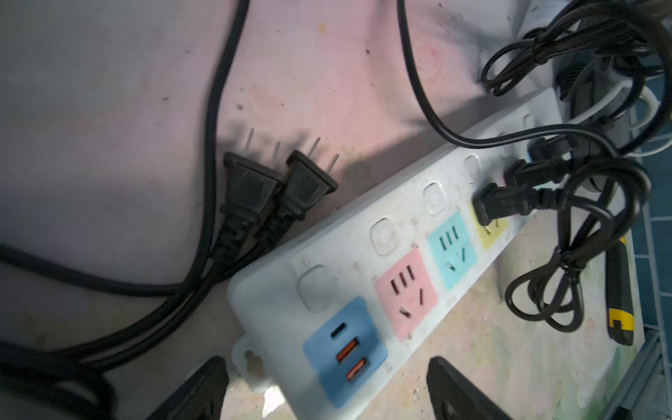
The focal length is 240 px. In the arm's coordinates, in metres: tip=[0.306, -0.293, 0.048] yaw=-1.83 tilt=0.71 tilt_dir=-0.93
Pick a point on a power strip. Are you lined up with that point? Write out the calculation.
Power strip: pixel (339, 303)
Spot straight below the gripper: (326, 356)
Error right in the image ≈ 0.007 m
Error up in the image ≈ 0.019 m
Image right, in the arm's axes = (cos(yaw), sin(yaw)) = (cos(-1.83), sin(-1.83)) = (-0.256, -0.967)
Image up, in the arm's axes = (-sin(yaw), cos(yaw)) = (0.967, -0.256)
Move = error right * image right + error up * image up = 0.007 * (-0.256, -0.967) + 0.019 * (0.967, -0.256) = (0.017, -0.012) m
New position = tip + move = (0.306, -0.293) + (0.017, -0.012) = (0.323, -0.305) m
Length of the move = sqrt(0.017^2 + (-0.012)^2) = 0.021 m
Lined up (within 0.02 m)? 0.021 >= 0.02, so no
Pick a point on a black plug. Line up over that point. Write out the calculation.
Black plug: pixel (309, 182)
Spot straight below the gripper: (326, 356)
Error right in the image ≈ 0.001 m
Error up in the image ≈ 0.072 m
Image right, in the arm's axes = (cos(yaw), sin(yaw)) = (cos(-1.83), sin(-1.83)) = (-0.256, -0.967)
Image up, in the arm's axes = (-sin(yaw), cos(yaw)) = (0.967, -0.256)
Move = error right * image right + error up * image up = 0.001 * (-0.256, -0.967) + 0.072 * (0.967, -0.256) = (0.069, -0.019) m
New position = tip + move = (0.306, -0.293) + (0.069, -0.019) = (0.375, -0.312) m
Length of the move = sqrt(0.069^2 + (-0.019)^2) = 0.072 m
Already lined up (within 0.02 m)? 0.072 >= 0.02, so no
